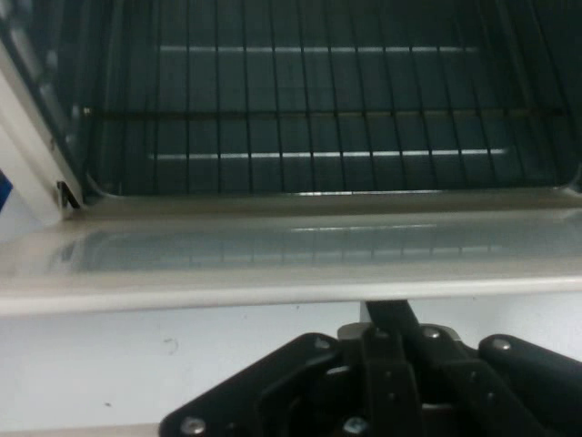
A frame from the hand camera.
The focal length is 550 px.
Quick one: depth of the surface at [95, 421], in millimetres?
365 millimetres
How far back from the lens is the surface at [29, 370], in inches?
14.8 inches
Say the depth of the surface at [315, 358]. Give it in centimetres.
12.6 centimetres
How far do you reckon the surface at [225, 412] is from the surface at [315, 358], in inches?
1.1 inches
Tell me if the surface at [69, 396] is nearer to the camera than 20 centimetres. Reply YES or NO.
NO
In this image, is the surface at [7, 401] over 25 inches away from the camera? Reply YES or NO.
NO
